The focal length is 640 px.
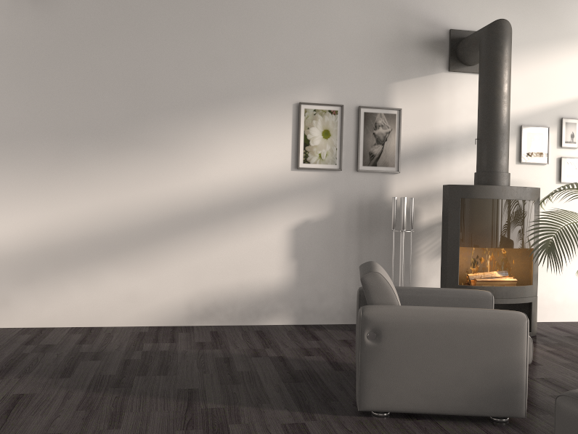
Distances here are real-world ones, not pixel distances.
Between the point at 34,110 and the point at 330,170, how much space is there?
247cm

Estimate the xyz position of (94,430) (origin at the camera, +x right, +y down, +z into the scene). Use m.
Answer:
(-0.88, 0.96, 2.97)

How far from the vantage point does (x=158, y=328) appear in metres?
5.30

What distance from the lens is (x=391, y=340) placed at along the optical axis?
3.16m

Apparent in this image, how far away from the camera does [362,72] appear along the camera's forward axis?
5.65 meters

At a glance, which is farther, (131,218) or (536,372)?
(131,218)

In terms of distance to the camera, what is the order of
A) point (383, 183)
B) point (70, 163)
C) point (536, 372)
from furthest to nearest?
1. point (383, 183)
2. point (70, 163)
3. point (536, 372)

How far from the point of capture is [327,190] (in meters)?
5.63

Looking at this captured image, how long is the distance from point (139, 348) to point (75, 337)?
24.8 inches

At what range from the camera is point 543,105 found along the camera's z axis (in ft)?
19.5

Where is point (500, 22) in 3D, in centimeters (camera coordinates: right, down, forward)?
(173, -159, 515)

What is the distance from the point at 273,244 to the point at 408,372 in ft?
8.43

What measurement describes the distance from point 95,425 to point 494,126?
12.3 feet

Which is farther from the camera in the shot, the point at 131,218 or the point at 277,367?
the point at 131,218

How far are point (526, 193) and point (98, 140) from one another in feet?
11.5

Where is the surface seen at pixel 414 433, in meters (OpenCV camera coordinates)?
(0.58, 1.00, 2.98)

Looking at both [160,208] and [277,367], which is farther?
[160,208]

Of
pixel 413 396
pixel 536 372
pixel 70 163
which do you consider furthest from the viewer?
pixel 70 163

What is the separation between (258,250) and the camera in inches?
218

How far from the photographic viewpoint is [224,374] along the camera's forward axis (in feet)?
13.0

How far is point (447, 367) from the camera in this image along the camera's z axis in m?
3.13

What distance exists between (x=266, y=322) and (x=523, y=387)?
2.80 meters

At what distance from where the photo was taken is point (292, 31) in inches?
218
